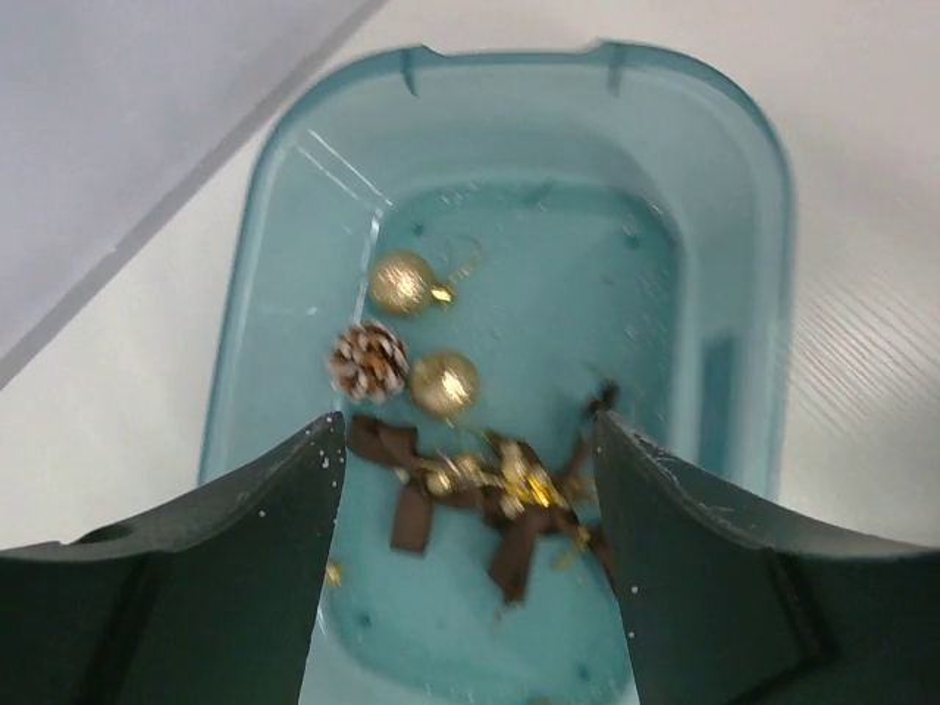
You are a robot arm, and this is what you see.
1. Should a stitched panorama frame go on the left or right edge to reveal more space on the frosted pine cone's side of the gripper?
left
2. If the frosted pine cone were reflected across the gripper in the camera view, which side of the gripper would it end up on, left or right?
right
